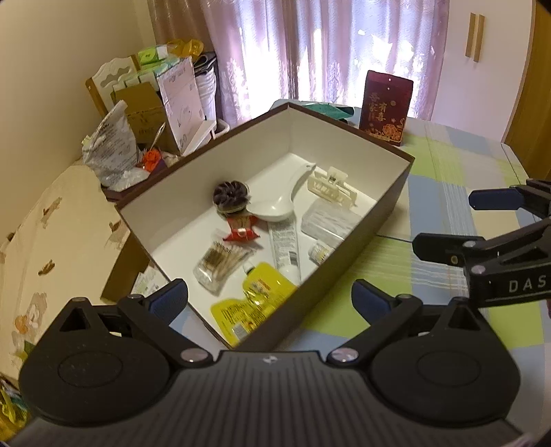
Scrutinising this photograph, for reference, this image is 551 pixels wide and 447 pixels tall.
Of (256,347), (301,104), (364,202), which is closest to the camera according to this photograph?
(256,347)

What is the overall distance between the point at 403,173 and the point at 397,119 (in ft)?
0.872

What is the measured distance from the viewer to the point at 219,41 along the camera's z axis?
1.328 meters

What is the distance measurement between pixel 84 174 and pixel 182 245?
3.678 feet

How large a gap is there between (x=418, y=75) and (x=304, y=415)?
168.9cm

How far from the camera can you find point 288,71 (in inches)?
53.57

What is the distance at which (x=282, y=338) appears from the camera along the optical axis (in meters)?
0.281

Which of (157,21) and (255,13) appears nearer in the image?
(255,13)

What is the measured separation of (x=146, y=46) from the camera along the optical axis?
4.676 feet

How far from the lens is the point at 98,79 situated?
916mm

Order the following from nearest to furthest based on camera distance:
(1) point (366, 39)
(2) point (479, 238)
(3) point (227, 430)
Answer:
1. (3) point (227, 430)
2. (2) point (479, 238)
3. (1) point (366, 39)

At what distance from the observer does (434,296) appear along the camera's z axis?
30.2cm

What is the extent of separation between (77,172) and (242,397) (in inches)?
59.70

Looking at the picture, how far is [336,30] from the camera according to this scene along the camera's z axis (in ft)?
3.712

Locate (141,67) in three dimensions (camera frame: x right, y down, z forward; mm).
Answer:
(-682, -804, 1063)

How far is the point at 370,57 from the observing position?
47.95 inches

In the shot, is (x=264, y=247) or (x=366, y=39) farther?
(x=366, y=39)

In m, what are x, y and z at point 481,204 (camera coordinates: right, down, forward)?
(0.194, -0.014, 0.176)

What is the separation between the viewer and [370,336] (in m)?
0.067

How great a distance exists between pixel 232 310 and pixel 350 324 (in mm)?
150

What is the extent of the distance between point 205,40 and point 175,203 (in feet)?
5.051

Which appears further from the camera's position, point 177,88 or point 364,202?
point 177,88

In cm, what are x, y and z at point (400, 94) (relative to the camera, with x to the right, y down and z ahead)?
(27.2, -26.1, 44.1)
